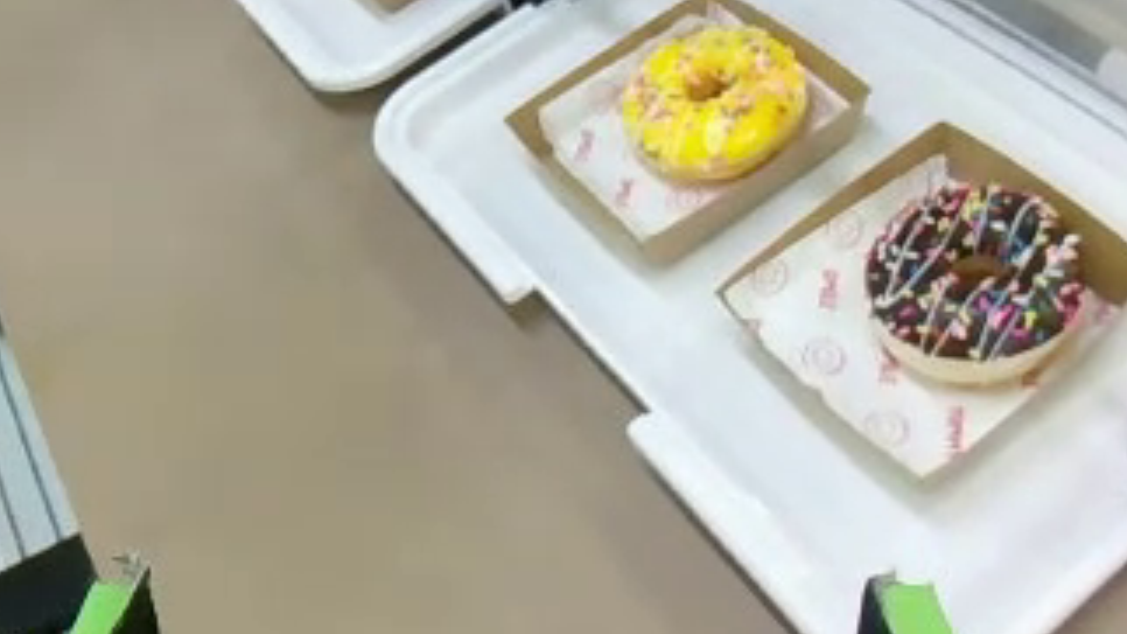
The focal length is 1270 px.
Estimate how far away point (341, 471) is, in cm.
59.2
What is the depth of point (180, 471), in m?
0.627
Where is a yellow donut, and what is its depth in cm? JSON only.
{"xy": [715, 103], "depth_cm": 61.4}
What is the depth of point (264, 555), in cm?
57.6
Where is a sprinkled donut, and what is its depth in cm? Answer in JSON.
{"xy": [974, 271], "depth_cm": 49.3}
